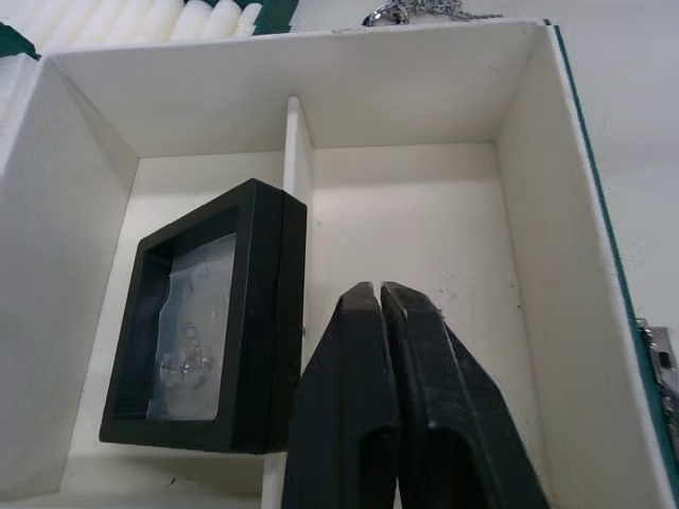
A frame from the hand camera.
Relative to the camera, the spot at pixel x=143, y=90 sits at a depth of 15cm.
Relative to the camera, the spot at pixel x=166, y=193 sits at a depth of 18cm.
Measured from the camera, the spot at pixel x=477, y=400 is 6cm away.
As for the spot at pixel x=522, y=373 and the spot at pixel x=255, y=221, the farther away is the spot at pixel x=522, y=373.
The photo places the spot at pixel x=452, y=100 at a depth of 15cm.
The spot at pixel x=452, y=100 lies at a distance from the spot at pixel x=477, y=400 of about 12cm.
